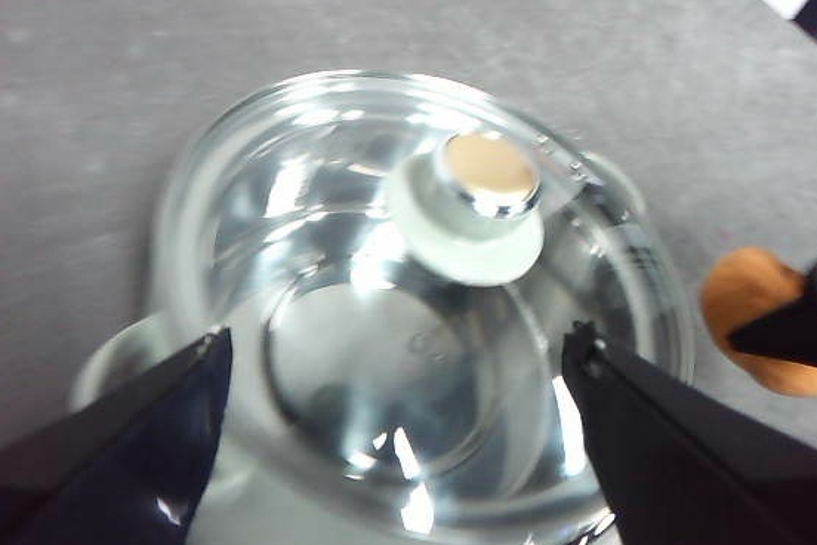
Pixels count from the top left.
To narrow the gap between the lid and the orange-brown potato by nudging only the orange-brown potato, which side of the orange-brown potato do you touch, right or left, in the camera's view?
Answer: Right
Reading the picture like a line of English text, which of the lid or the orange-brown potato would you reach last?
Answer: The orange-brown potato
